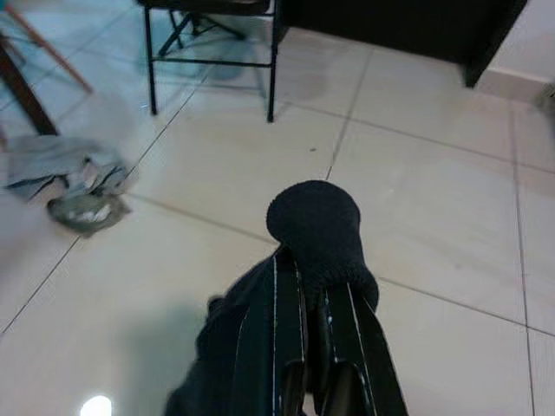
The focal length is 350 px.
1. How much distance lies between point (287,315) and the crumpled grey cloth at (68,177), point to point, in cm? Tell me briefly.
Point (287,315) and the crumpled grey cloth at (68,177) sit about 113 centimeters from each other.
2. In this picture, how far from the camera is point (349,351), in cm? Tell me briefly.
Relative to the camera, point (349,351) sits at a depth of 7 centimeters.
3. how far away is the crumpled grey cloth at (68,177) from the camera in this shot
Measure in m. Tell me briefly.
Along the camera's viewing axis, the crumpled grey cloth at (68,177) is 1.01 meters out.
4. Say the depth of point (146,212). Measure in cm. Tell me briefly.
Relative to the camera, point (146,212) sits at a depth of 100 centimeters.
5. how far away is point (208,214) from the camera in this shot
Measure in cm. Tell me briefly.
The camera sees point (208,214) at a depth of 100 centimeters.
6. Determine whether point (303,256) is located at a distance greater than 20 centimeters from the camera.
no
